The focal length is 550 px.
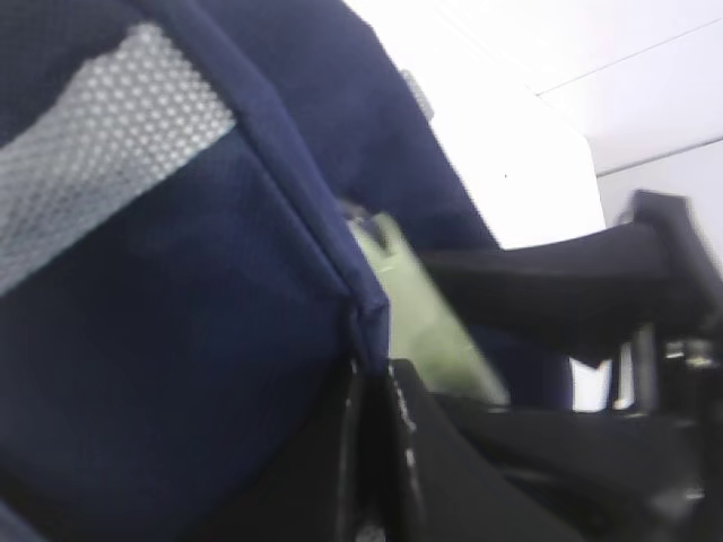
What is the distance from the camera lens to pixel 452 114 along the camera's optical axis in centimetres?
53.0

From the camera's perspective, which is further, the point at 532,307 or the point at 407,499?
the point at 532,307

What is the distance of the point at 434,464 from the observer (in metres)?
0.08

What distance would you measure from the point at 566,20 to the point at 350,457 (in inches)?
26.22

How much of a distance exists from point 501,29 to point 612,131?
322 mm

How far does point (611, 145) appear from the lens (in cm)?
88.9

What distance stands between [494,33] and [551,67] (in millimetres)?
112

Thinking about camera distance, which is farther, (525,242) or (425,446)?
(525,242)

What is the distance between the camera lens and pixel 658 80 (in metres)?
0.74

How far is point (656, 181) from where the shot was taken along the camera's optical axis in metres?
0.92

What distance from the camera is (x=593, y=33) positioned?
653 mm

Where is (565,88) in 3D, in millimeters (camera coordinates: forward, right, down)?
(747, 272, -219)

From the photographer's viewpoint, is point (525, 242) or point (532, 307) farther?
point (525, 242)

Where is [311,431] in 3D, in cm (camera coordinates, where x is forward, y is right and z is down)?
(8.6, -0.8, 2.8)

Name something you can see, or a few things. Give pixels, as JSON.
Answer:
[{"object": "lunch bag", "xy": [205, 328]}]

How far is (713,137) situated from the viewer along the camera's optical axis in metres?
0.87

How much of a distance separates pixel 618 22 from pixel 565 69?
0.08 m

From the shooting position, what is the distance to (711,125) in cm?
83.7
